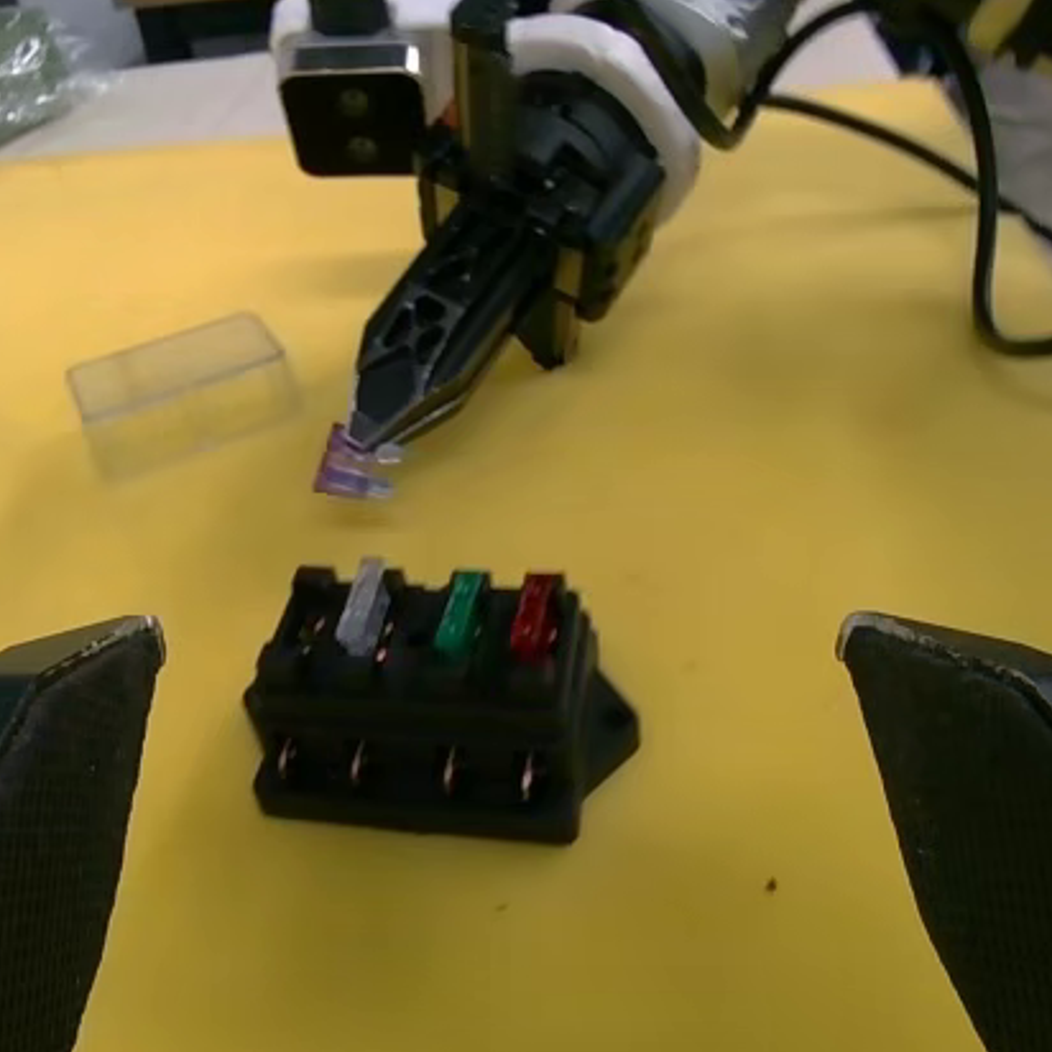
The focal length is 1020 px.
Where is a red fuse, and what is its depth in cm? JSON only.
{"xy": [537, 611], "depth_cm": 18.6}
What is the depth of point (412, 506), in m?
0.27
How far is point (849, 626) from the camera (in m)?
0.10
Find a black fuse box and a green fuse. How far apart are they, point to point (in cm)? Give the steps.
Black fuse box: pixel (455, 716), depth: about 18.2 cm
Green fuse: pixel (455, 631), depth: about 18.8 cm
Offset across the image: about 1.5 cm
Depth offset = 18.8 - 18.2 = 0.6 cm
Distance = sqrt(offset across the image^2 + depth offset^2) = sqrt(1.5^2 + 0.6^2) = 1.6 cm
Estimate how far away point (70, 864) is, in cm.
7.8
